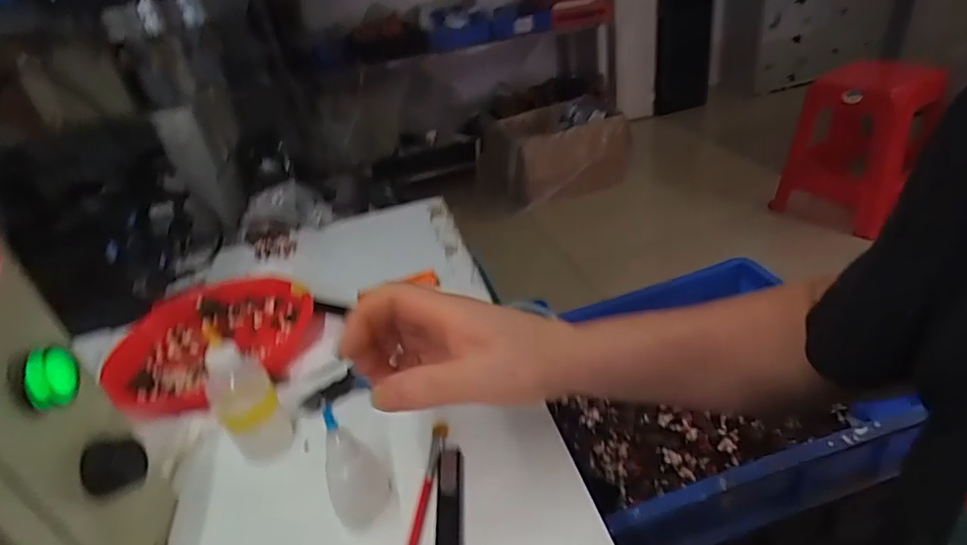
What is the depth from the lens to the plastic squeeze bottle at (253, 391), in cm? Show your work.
Edge pixels: (203, 321), (277, 457)
Actual span parallel to the image plane ≈ 10.6 cm
Span in pixels = √((277 − 203)² + (457 − 321)²) = 155 px
Focal length ≈ 550 px
Depth = focal length × actual span ÷ span in pixels = 550 × 10.6 ÷ 155 = 37.6 cm
